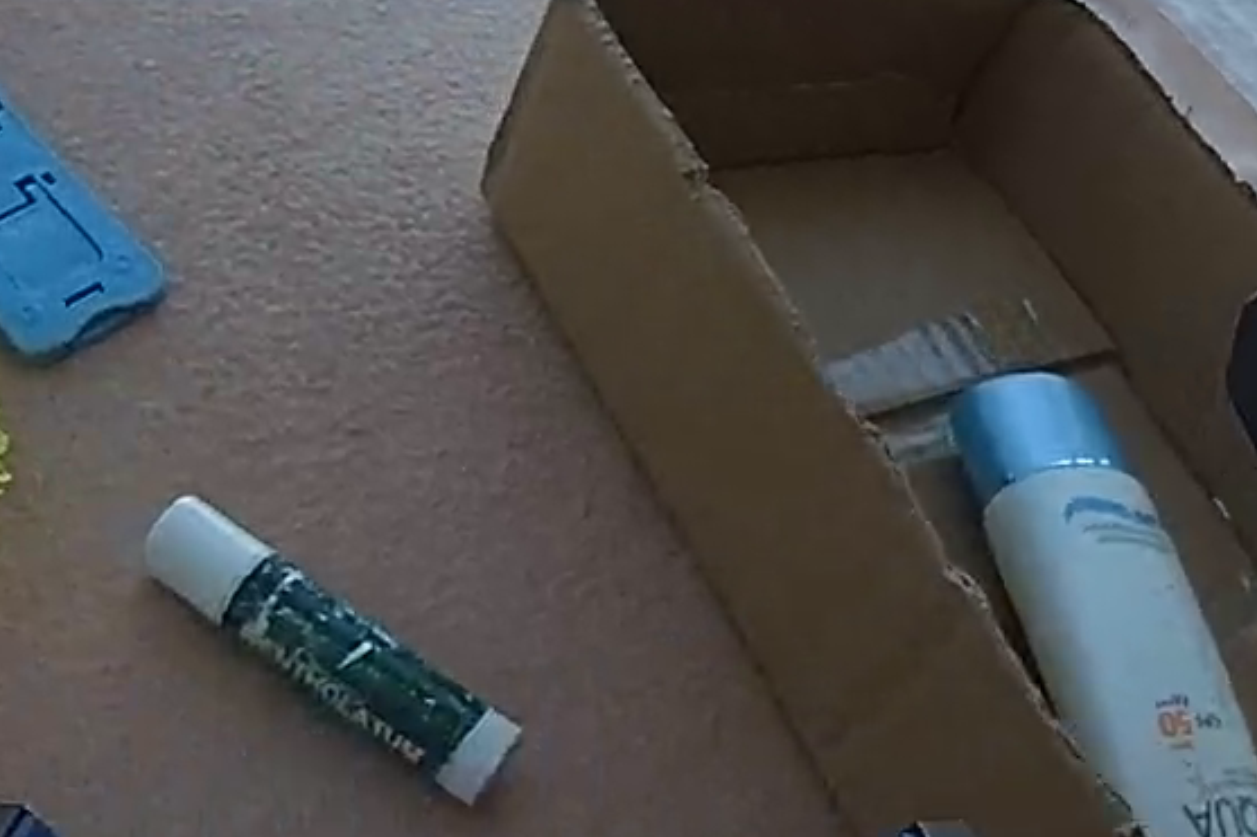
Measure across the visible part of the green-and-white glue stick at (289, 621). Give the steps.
True span ≈ 7.0 cm
Edge pixels: (154, 524), (498, 772)
Apparent span = √((498 − 154)² + (772 − 524)²) = 424 px
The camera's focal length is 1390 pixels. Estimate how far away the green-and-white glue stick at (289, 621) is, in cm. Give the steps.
Depth = focal length × true span ÷ apparent span = 1390 × 7.0 ÷ 424 = 22.9 cm
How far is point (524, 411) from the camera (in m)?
0.280
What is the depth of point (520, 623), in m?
0.250
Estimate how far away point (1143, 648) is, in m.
0.239
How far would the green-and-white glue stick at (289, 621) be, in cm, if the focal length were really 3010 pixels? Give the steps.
Depth = focal length × true span ÷ apparent span = 3010 × 7.0 ÷ 424 = 49.7 cm
